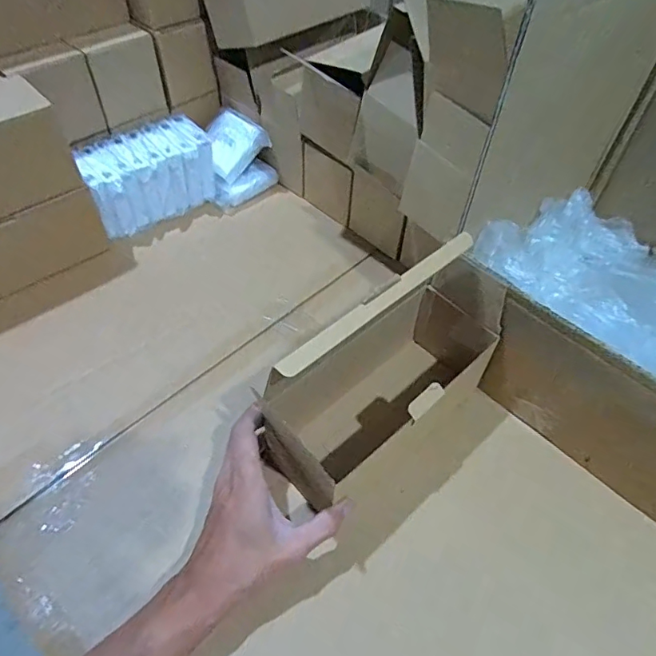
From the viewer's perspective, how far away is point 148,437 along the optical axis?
1.591ft

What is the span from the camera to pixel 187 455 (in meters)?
0.47

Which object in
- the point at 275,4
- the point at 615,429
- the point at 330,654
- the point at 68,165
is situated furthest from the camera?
the point at 275,4

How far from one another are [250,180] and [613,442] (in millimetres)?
570

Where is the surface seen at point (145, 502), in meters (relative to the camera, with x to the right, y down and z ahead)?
(-0.165, 0.159, 0.444)

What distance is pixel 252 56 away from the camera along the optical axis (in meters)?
0.65

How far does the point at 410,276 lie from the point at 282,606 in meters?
0.28

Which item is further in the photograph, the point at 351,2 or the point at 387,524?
the point at 351,2

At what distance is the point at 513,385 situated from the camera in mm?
494

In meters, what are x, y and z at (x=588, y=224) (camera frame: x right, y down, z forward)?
(0.310, -0.124, 0.583)

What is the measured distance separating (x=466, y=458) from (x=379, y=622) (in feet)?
0.56

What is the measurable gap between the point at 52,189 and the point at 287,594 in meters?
0.50

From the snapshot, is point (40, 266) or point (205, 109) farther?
point (205, 109)

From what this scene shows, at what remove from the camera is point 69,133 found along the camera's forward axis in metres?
0.62

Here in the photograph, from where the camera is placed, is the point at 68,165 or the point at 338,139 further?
the point at 338,139

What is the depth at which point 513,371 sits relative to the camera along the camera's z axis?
0.49m

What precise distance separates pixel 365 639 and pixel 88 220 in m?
0.56

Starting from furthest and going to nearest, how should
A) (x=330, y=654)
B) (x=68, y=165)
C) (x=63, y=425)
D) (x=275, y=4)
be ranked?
(x=275, y=4) > (x=68, y=165) > (x=63, y=425) > (x=330, y=654)

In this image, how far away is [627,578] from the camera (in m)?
0.43

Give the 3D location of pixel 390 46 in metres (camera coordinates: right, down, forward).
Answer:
(0.065, -0.294, 0.509)

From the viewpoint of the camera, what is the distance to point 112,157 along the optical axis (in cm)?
63.9

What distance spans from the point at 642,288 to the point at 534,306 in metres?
0.16

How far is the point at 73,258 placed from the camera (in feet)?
2.07
